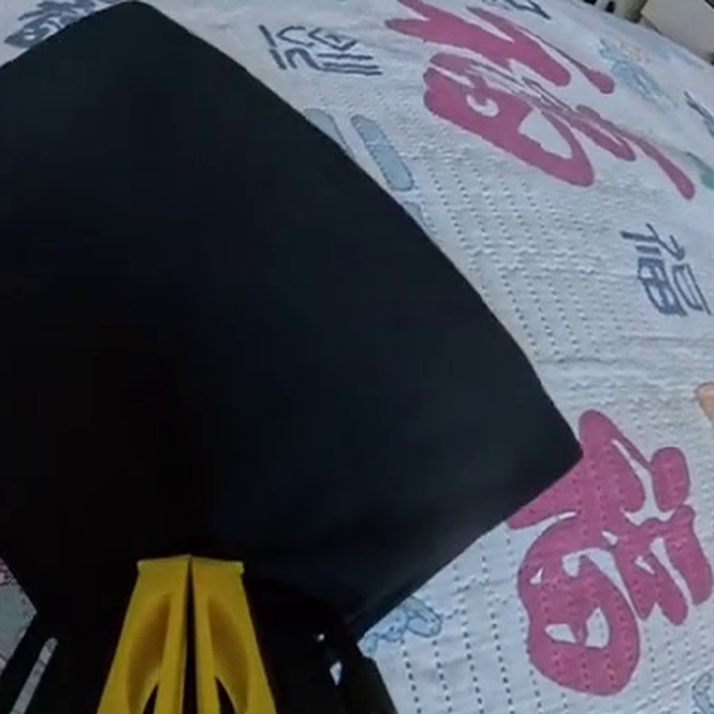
please estimate depth for the spot at pixel (470,225)
A rough figure will do. Answer: Approx. 315 mm.
Is the spot at pixel (615,356) more distant from the camera than 700 mm? Answer: No.
Find the depth of the spot at pixel (589,278). A rough figure will do. Answer: Approx. 332 mm.
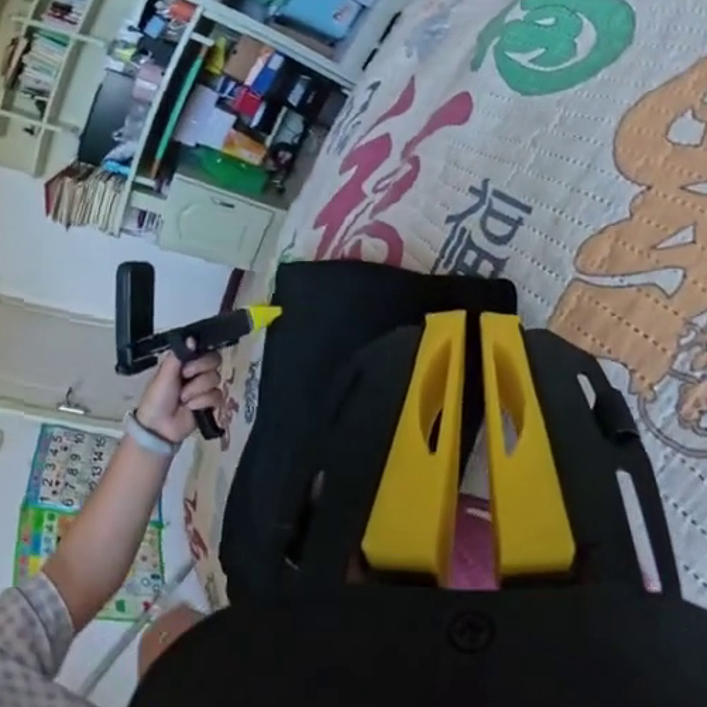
please estimate depth for the spot at pixel (415,160)
A rough figure will do. Answer: Approx. 314 mm.
Is the spot at pixel (460,139) more distant from the camera than 600 mm? Answer: No.
Find the depth of the spot at pixel (210,258). A rough figure will do. Answer: Approx. 2452 mm.
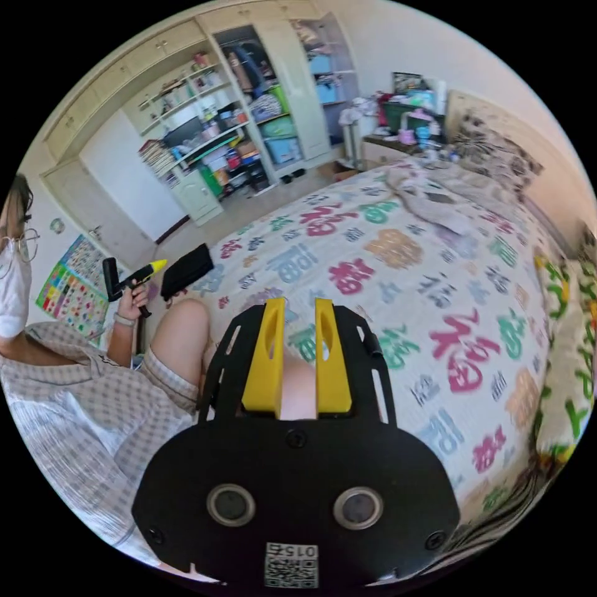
please estimate depth for the spot at pixel (156,217)
A rough figure will do. Answer: Approx. 2278 mm.
Is the spot at pixel (394,376) more distant from the camera than 800 mm? Answer: No.
Find the depth of the spot at pixel (260,182). A rough figure will do. Answer: Approx. 2183 mm.
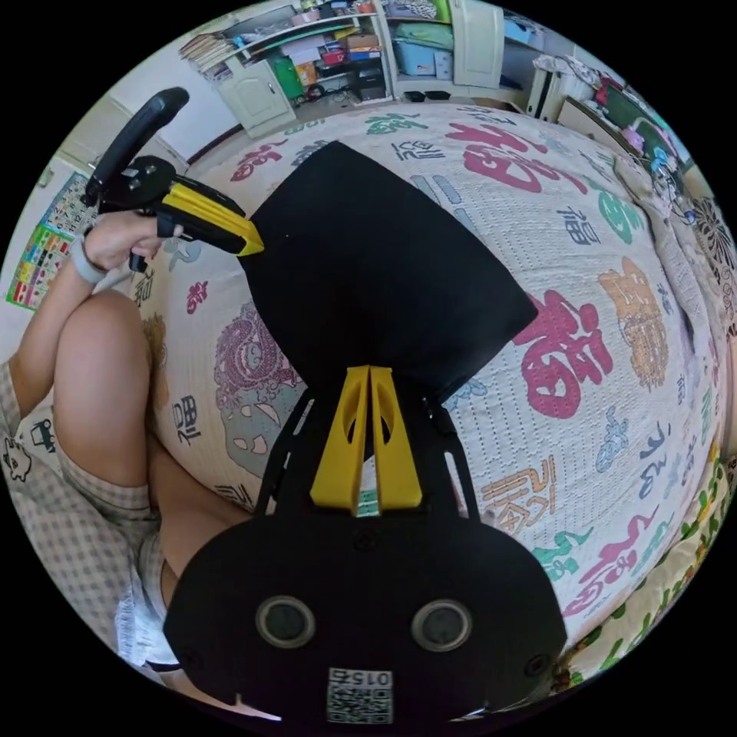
please estimate depth for the spot at pixel (231,305)
A rough figure will do. Answer: Approx. 248 mm.
Is the spot at pixel (214,500) more distant from the camera than 500 mm? Answer: No.
Find the depth of the spot at pixel (176,383). A rough figure will do. Answer: Approx. 267 mm.
